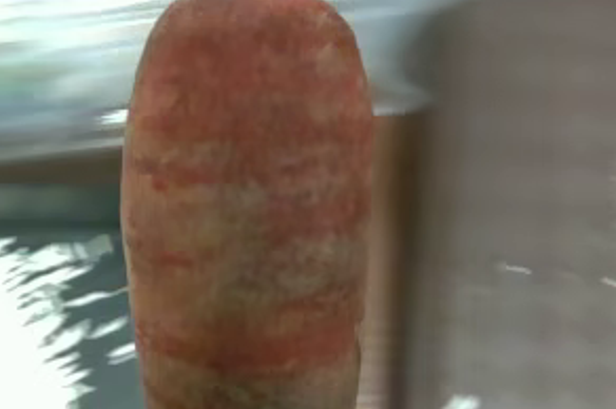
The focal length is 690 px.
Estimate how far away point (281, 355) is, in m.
0.07
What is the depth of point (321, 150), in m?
0.07
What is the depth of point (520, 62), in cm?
21.5
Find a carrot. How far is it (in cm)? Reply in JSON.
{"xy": [247, 138], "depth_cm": 6.8}
